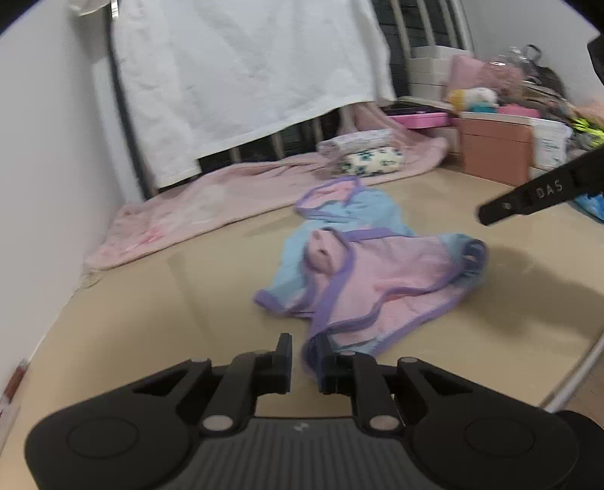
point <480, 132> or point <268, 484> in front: Point <268, 484>.
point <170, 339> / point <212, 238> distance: 25 cm.
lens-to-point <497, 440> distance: 4 cm.
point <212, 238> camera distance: 47 cm.
